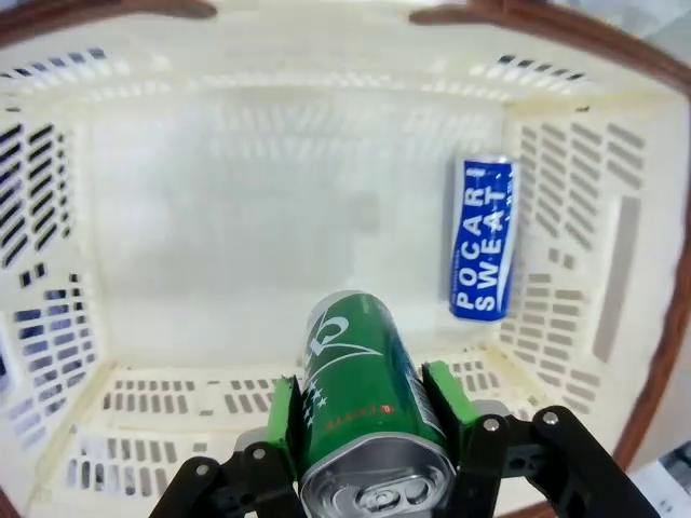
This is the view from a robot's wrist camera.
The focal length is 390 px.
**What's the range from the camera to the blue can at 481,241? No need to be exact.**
roughly 287 millimeters

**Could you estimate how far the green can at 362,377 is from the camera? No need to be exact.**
roughly 123 millimeters

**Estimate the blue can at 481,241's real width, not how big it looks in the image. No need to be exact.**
roughly 49 millimeters

